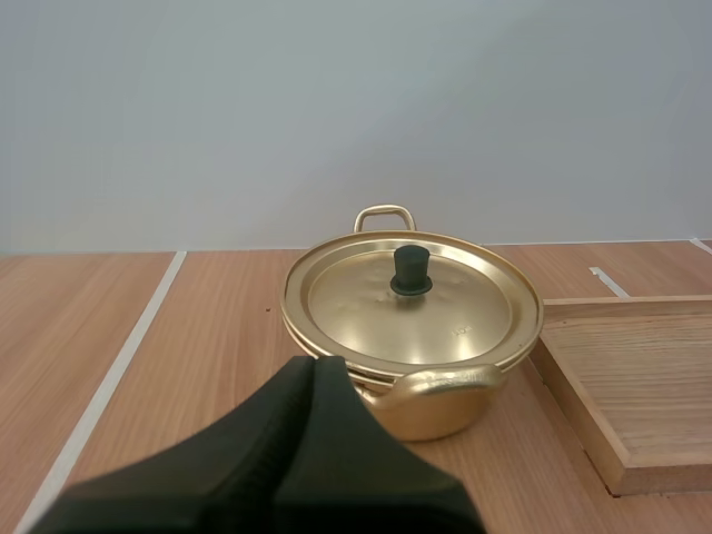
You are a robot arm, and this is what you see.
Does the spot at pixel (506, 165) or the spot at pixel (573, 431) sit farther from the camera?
The spot at pixel (506, 165).
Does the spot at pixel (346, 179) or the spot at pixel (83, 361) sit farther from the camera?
The spot at pixel (346, 179).
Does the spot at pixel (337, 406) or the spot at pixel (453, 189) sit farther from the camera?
The spot at pixel (453, 189).
